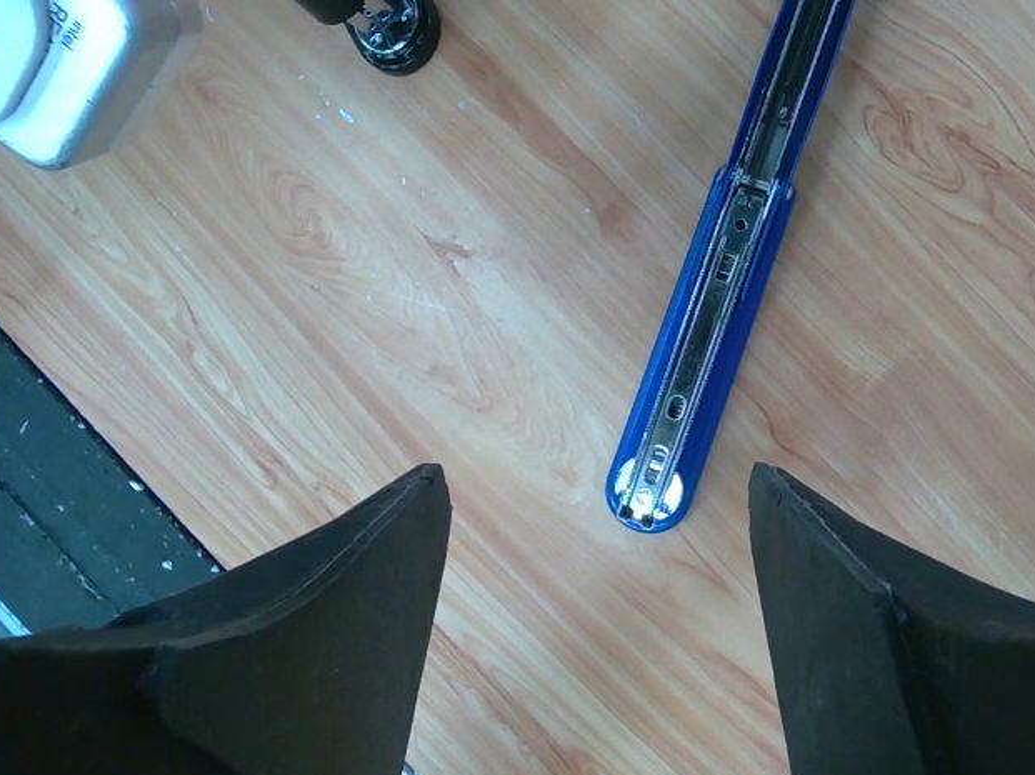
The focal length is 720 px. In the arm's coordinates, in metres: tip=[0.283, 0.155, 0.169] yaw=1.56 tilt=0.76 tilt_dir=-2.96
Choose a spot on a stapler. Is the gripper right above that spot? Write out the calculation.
Stapler: pixel (699, 359)
Going straight down, the gripper lands at: (649, 395)
Gap right in the image: about 0.020 m
Gap up in the image: about 0.015 m
Image right, in the arm's axes = (cos(yaw), sin(yaw)) = (cos(1.56), sin(1.56)) = (0.011, 1.000)
Image up, in the arm's axes = (-sin(yaw), cos(yaw)) = (-1.000, 0.011)
Move = gap right * image right + gap up * image up = 0.020 * (0.011, 1.000) + 0.015 * (-1.000, 0.011) = (-0.015, 0.020) m
Goal = tip + move = (0.283, 0.155) + (-0.015, 0.020) = (0.268, 0.175) m
Length of the move = sqrt((-0.015)^2 + 0.020^2) = 0.025 m
Lined up (within 0.02 m)? 0.025 >= 0.02, so no
